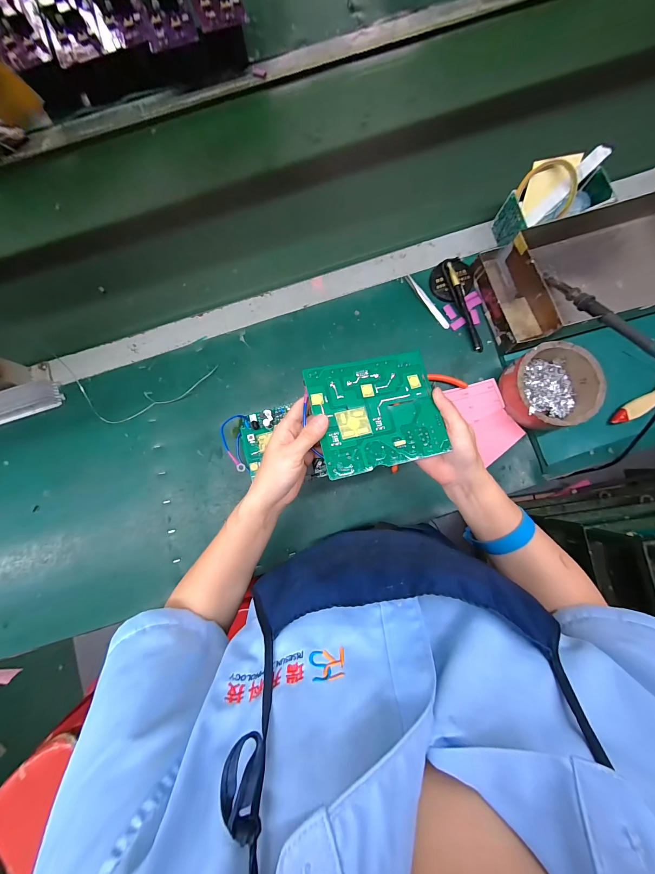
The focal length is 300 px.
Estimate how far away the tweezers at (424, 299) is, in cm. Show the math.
Edges: (406, 275), (448, 328)
True size across the line of sight ≈ 11.2 cm
Apparent size = √((448 − 406)² + (328 − 275)²) = 68 px
Depth = focal length × true size ÷ apparent size = 300 × 11.2 ÷ 68 = 49.4 cm
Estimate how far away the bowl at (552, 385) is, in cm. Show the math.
Edges: (498, 385), (606, 385)
True size across the line of sight ≈ 16.2 cm
Apparent size = 606 − 498 = 108 px
Depth = focal length × true size ÷ apparent size = 300 × 16.2 ÷ 108 = 45.0 cm
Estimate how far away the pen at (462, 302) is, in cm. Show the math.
Edges: (447, 260), (478, 351)
True size across the line of sight ≈ 15.7 cm
Apparent size = √((478 − 447)² + (351 − 260)²) = 96 px
Depth = focal length × true size ÷ apparent size = 300 × 15.7 ÷ 96 = 49.1 cm
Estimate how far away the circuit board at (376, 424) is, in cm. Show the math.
Edges: (309, 413), (430, 383)
True size across the line of sight ≈ 12.7 cm
Apparent size = √((430 − 309)² + (413 − 383)²) = 125 px
Depth = focal length × true size ÷ apparent size = 300 × 12.7 ÷ 125 = 30.5 cm
